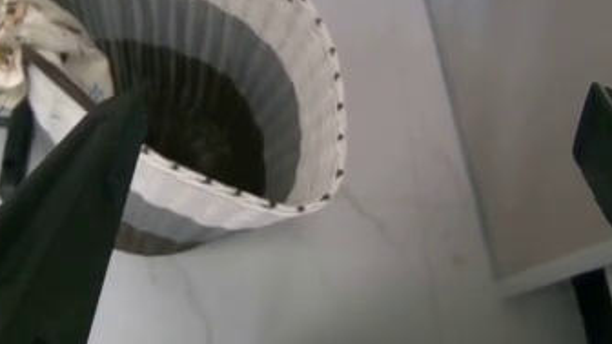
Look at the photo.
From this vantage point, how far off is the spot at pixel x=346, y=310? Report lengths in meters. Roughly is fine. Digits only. 1.13
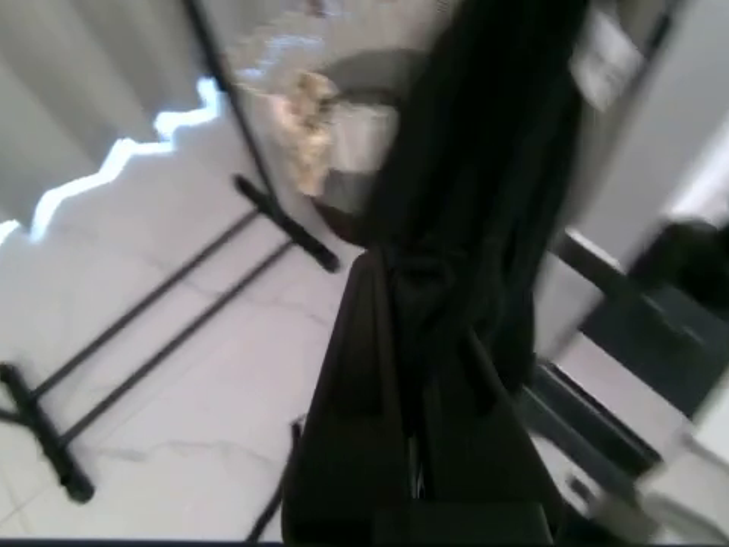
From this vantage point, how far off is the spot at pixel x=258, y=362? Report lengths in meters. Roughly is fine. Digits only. 1.08
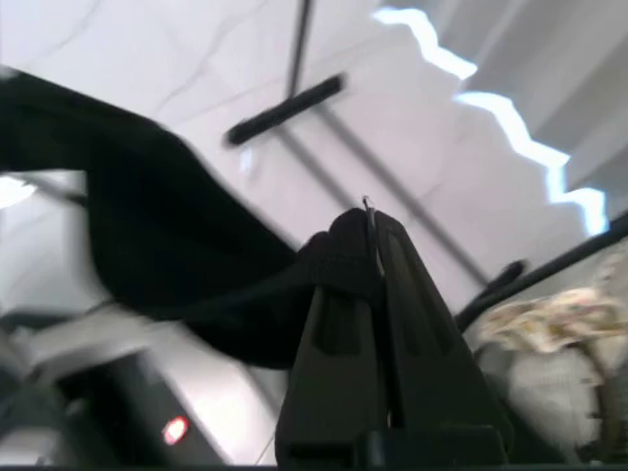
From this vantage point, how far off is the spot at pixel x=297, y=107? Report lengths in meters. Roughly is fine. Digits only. 1.16
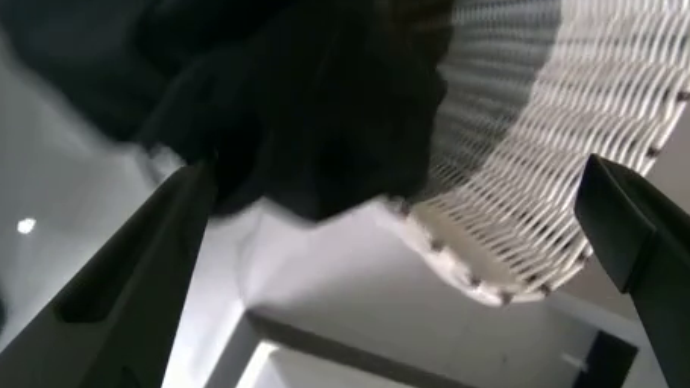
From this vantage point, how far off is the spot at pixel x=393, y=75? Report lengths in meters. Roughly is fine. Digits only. 0.20
